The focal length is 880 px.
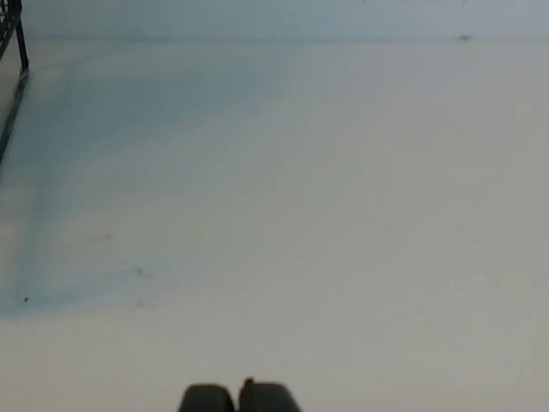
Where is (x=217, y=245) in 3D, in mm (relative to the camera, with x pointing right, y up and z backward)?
(-26, -18, -403)

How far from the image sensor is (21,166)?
450 mm

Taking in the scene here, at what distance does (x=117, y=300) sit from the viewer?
1.211 ft

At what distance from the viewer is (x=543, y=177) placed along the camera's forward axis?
45.9 cm

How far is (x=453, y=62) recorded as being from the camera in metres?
0.562

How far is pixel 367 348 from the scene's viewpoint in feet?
1.156

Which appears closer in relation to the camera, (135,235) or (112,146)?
(135,235)

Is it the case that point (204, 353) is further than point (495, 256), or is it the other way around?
point (495, 256)

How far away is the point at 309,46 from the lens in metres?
0.576

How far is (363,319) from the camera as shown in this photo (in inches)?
14.39

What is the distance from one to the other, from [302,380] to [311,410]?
0.016 m

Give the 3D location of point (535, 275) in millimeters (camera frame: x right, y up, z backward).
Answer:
(113, -30, -394)

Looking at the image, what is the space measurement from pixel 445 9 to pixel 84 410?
0.368 m

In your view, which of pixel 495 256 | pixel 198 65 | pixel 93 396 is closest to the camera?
pixel 93 396

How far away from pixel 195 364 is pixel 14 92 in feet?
0.818

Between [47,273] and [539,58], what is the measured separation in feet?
1.134

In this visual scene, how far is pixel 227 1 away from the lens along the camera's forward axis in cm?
56.3

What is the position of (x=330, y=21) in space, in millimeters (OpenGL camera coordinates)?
(36, 119, -574)

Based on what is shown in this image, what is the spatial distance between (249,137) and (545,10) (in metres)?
0.222

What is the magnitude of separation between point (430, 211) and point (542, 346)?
0.095 meters

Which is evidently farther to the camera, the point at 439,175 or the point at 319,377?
the point at 439,175

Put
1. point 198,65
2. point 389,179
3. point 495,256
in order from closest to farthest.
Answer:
1. point 495,256
2. point 389,179
3. point 198,65

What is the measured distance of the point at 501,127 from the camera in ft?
1.631
